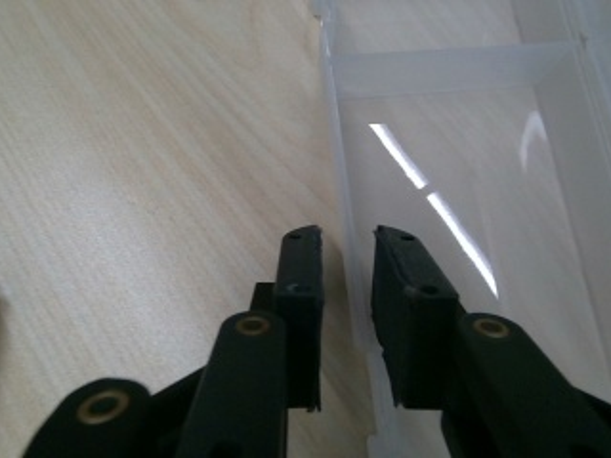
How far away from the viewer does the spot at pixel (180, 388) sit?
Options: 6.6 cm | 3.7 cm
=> 6.6 cm
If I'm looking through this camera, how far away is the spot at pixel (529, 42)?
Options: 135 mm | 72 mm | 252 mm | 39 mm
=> 135 mm
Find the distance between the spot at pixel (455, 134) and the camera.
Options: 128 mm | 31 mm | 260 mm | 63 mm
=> 128 mm
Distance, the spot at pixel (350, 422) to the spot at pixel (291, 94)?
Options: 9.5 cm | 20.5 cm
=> 9.5 cm
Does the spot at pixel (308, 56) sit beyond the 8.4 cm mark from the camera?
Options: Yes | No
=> Yes
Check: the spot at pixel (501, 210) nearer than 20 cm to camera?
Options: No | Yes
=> Yes
